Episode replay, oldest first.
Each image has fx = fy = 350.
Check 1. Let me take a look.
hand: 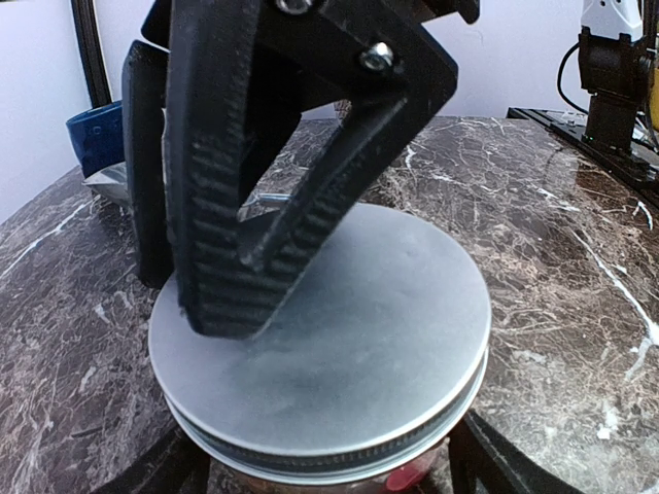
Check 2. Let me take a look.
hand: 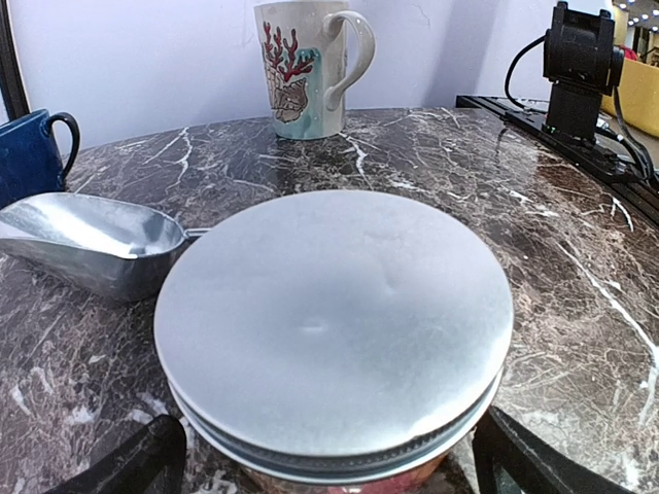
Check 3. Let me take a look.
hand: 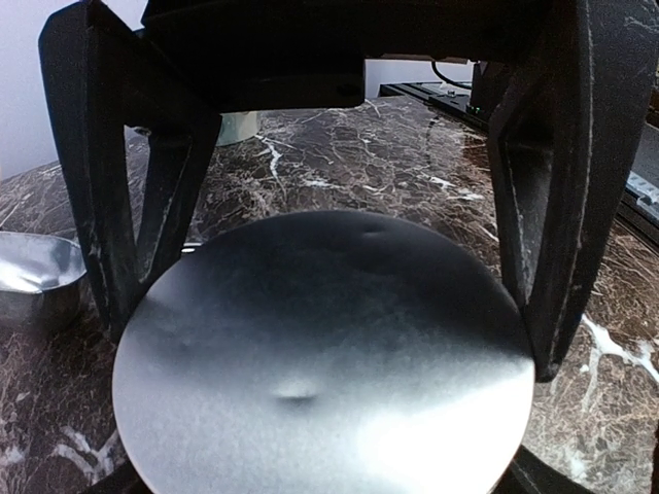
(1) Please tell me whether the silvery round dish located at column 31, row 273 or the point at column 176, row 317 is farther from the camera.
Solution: The silvery round dish located at column 31, row 273
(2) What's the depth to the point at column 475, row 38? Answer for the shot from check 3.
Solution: Approx. 2.7in
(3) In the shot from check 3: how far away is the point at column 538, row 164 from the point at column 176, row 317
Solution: Approx. 3.8in
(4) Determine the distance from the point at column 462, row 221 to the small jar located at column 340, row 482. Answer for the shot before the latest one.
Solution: Approx. 7.5in
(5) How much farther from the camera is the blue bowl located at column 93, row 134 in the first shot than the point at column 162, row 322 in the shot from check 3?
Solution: 9.6in
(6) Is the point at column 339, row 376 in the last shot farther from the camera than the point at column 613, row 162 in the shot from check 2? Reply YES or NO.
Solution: NO
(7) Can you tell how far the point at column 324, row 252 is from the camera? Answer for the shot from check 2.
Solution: Approx. 3.3in
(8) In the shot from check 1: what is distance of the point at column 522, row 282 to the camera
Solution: Approx. 6.7in
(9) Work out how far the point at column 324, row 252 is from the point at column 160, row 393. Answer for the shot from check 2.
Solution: Approx. 3.7in
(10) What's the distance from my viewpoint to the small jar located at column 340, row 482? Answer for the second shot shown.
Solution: Approx. 2.1in
